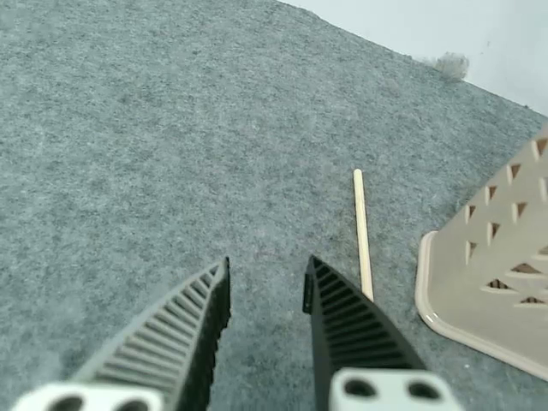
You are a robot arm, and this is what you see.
Does the photo show a beige plastic basket? Answer: yes
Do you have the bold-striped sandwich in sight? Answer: no
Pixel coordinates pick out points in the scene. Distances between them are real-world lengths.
Please compute the straight-line distance between the spot at pixel (524, 271) and the spot at pixel (467, 389). No need to be exact. Answer: 7 centimetres
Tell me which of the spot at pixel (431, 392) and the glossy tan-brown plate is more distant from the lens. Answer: This photo doesn't show any glossy tan-brown plate.
